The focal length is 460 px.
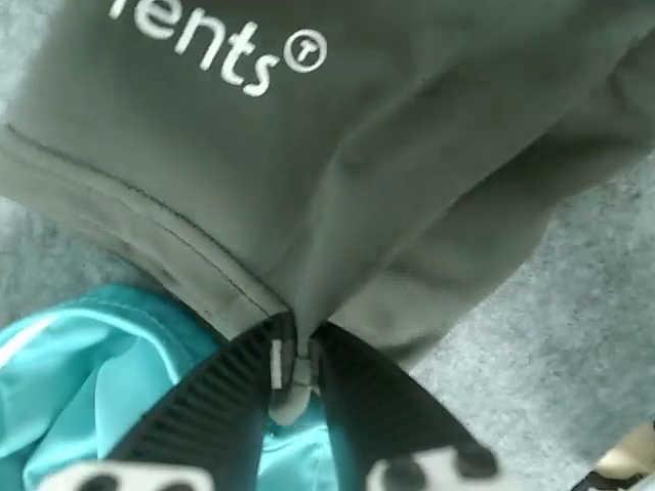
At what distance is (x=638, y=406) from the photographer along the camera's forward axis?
209mm

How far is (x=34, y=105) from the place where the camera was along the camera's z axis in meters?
0.139

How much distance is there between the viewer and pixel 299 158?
0.473 feet

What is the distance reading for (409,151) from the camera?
13.8 cm

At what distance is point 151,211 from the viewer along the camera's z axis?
0.149m

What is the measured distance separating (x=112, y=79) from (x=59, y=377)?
0.111 m

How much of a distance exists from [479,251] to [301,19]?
9.1cm

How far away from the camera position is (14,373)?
0.163 meters

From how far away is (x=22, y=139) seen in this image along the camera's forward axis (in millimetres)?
143

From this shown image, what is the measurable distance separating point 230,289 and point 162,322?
0.028 metres

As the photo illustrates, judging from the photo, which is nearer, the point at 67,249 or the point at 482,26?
the point at 482,26

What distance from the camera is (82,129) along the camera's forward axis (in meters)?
0.140

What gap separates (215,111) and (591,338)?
17.5 centimetres

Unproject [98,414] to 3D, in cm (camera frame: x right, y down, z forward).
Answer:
(-7.2, 5.3, 14.6)

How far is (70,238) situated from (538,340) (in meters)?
0.191

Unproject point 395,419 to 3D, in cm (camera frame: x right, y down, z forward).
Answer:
(1.3, 3.4, 9.1)

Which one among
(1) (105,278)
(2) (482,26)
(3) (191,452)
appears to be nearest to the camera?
(3) (191,452)

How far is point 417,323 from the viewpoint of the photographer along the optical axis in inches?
6.54

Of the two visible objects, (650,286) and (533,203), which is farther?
(650,286)

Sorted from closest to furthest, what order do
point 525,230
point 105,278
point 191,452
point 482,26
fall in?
1. point 191,452
2. point 482,26
3. point 525,230
4. point 105,278

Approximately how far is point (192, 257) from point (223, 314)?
0.072 feet

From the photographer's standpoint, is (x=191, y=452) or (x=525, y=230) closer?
(x=191, y=452)

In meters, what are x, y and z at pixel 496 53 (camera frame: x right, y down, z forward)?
(0.050, -0.056, 0.137)
